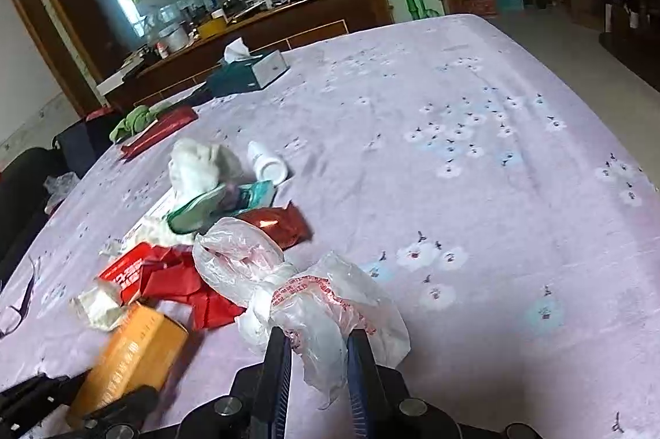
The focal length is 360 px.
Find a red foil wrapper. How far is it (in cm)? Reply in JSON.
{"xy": [284, 224], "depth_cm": 25.6}
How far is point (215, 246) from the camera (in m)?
0.15
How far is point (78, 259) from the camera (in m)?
0.41
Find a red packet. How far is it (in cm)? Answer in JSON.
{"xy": [123, 271], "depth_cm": 26.5}
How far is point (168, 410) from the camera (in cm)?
19.8
